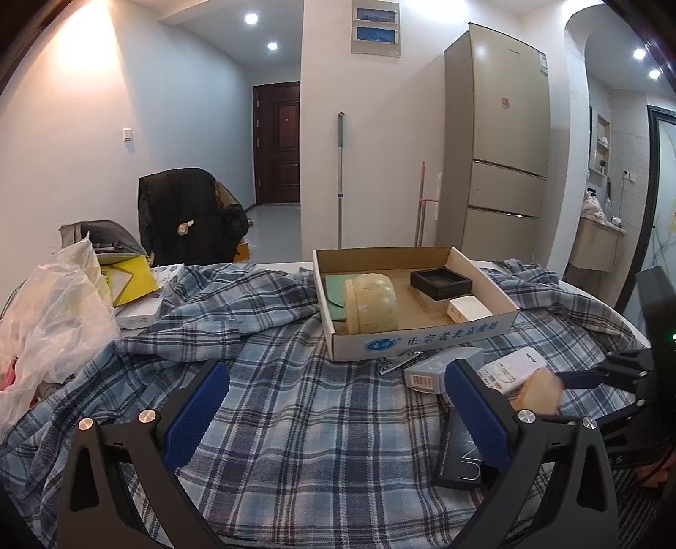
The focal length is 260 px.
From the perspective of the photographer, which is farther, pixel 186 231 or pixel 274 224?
pixel 274 224

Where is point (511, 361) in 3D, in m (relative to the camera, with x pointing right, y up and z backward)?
(0.185, -0.081, -0.222)

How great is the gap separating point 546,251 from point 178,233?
2297 millimetres

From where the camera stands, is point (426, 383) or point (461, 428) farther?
point (426, 383)

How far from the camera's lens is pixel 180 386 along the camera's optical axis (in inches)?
8.21

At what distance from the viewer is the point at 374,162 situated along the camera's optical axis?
1518mm

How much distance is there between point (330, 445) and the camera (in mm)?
171

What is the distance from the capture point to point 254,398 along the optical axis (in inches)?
8.18

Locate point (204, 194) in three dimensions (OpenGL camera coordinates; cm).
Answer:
(-71.5, 48.7, -120.5)

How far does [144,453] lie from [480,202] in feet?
4.720

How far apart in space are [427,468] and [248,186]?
4335 millimetres

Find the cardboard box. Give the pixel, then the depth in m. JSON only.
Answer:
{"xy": [423, 334], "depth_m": 0.246}

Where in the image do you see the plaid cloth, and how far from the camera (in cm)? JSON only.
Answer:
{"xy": [296, 422], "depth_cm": 18.5}

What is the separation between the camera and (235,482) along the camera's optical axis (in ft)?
0.439

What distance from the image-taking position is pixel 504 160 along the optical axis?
1017 mm

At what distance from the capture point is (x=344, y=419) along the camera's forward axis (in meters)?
0.193

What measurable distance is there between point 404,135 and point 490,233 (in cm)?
81.0

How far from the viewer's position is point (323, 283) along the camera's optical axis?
37.2cm
